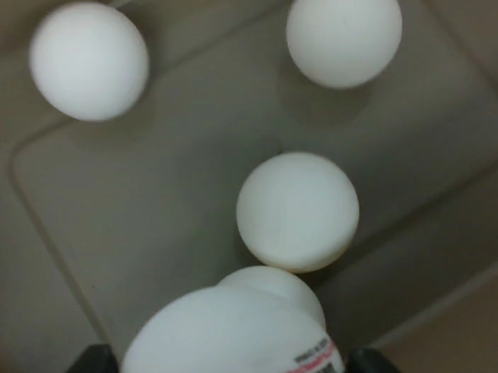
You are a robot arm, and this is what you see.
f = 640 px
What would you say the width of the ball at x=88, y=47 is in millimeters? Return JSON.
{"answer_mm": 38}
